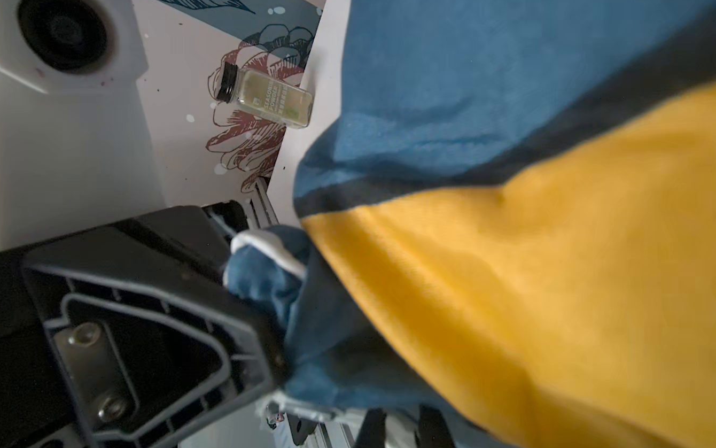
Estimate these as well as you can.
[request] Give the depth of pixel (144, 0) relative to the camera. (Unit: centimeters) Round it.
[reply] That's 49 cm.
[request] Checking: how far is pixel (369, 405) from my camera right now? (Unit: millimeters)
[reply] Estimated at 89 mm.
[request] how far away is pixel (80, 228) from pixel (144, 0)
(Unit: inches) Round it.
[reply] Just about 19 in.
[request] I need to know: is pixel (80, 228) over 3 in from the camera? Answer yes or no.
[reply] Yes.
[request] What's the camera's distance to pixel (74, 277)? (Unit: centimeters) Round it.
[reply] The depth is 10 cm.
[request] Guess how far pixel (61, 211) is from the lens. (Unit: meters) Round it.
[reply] 0.12 m.
